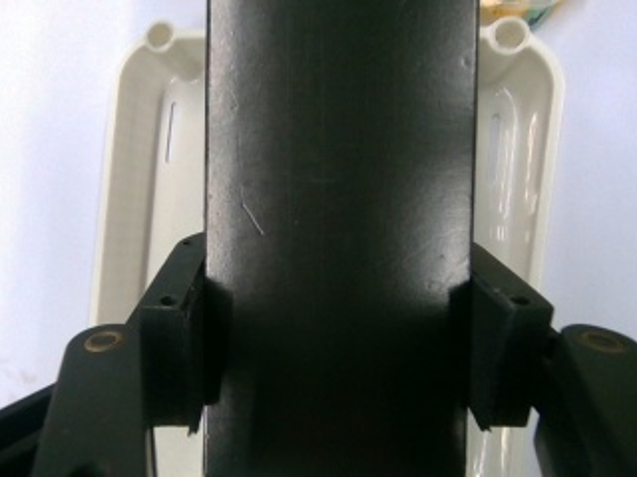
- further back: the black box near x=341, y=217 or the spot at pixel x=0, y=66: spot at pixel x=0, y=66
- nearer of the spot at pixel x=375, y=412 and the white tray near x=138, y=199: spot at pixel x=375, y=412
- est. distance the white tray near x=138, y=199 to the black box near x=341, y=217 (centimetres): 18.7
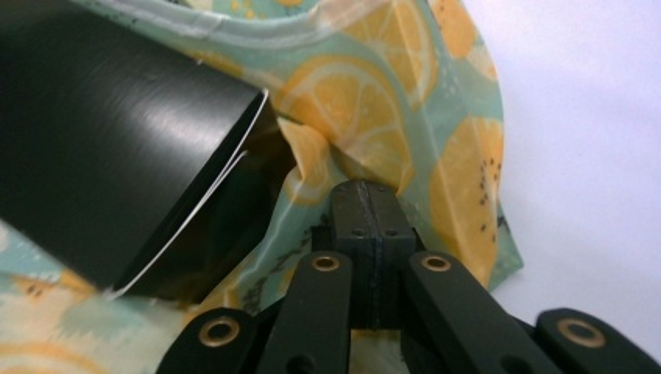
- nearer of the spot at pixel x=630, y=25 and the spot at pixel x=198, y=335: spot at pixel x=198, y=335
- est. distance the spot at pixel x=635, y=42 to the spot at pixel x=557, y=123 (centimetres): 5.4
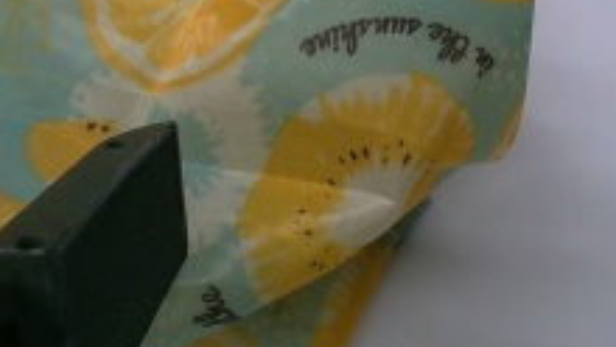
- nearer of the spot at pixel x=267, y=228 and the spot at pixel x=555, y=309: spot at pixel x=267, y=228
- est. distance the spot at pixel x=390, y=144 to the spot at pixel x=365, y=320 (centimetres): 5.1
